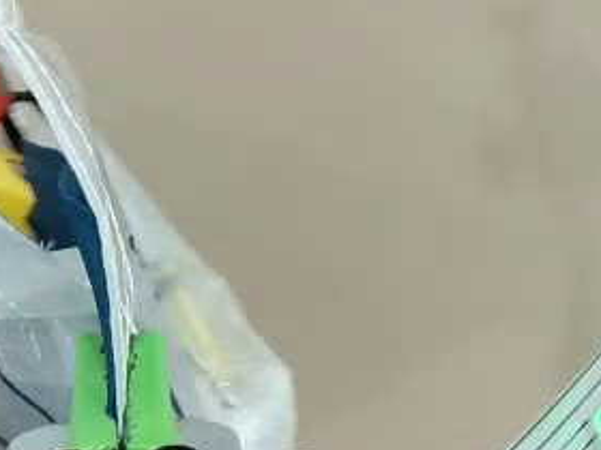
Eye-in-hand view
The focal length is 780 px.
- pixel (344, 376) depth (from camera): 539 millimeters
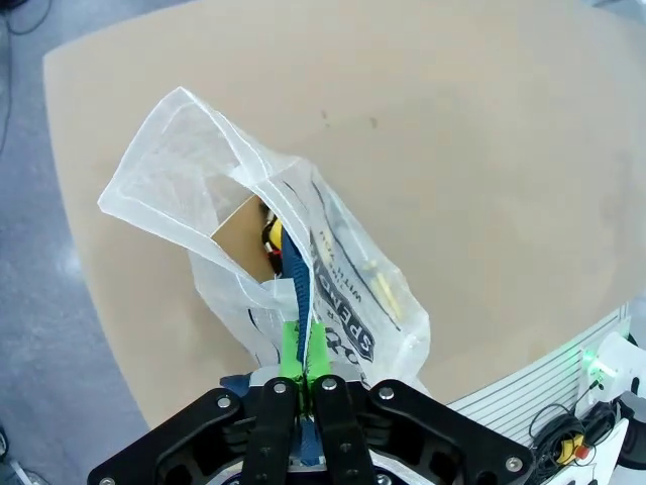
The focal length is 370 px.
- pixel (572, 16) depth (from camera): 431 millimeters
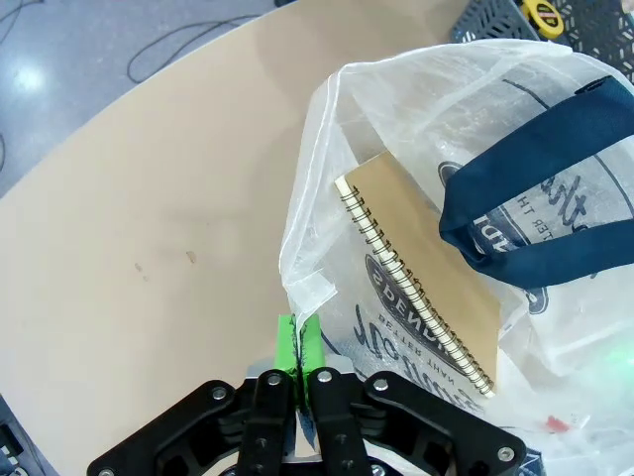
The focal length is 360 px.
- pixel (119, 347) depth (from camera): 339 millimeters
